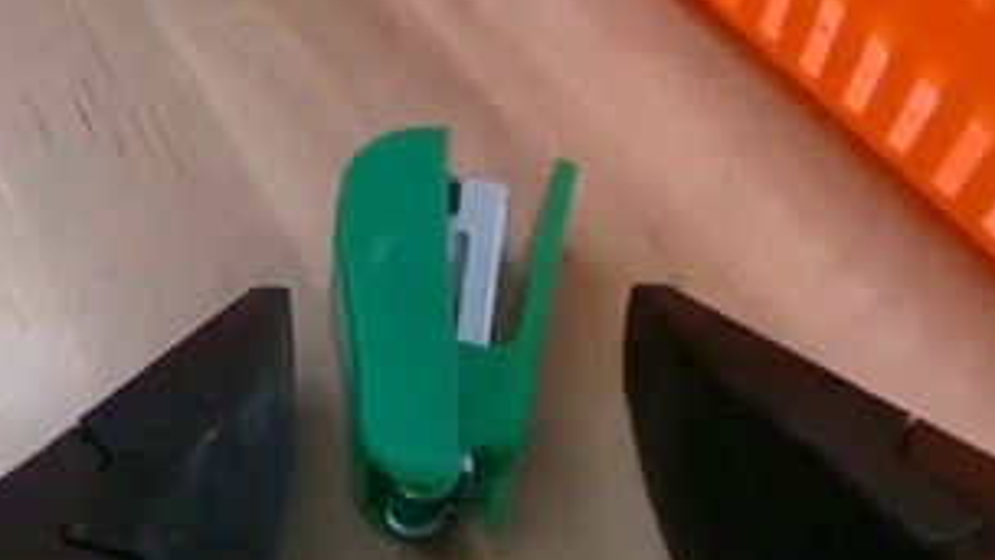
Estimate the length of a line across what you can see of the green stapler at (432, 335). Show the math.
Real size ≈ 3.6 cm
Edges: (401, 537), (458, 178)
Size in pixels = sqrt((458 - 401)^2 + (537 - 178)^2) = 363 px
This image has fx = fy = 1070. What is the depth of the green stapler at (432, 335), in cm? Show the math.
Distance = focal length * real size / size in pixels = 1070 * 3.6 / 363 = 10.6 cm
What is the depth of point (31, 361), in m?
0.115
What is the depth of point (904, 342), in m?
0.117
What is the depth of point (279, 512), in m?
0.097
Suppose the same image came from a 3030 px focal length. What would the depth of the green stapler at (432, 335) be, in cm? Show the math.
Distance = focal length * real size / size in pixels = 3030 * 3.6 / 363 = 30.0 cm
